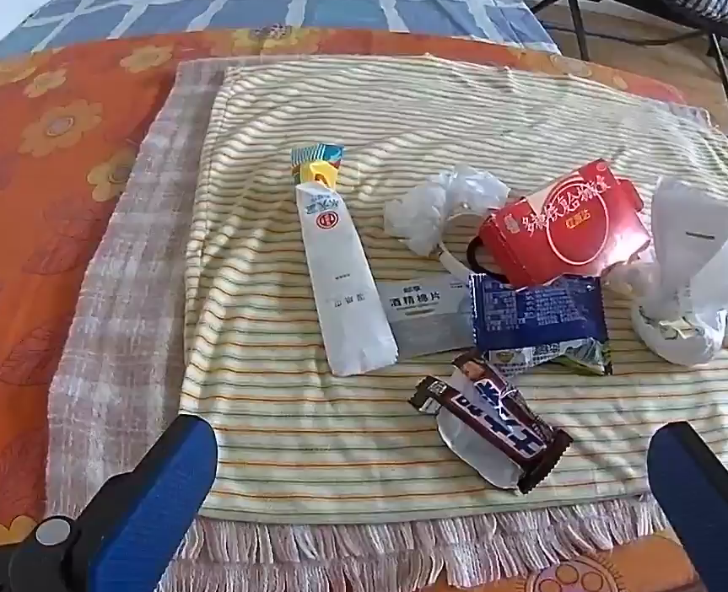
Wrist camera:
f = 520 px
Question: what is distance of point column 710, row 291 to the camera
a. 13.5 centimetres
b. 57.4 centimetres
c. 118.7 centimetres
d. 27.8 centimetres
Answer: d

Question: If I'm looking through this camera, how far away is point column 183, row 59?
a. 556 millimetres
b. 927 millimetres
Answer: a

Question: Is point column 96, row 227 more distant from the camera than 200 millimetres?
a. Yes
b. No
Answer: a

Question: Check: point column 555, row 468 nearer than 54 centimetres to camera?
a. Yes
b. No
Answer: a

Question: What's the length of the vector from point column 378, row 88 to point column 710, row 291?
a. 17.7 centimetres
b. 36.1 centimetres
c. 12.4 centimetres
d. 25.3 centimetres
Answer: b

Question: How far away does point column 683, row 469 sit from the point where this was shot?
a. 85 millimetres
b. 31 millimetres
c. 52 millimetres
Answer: a

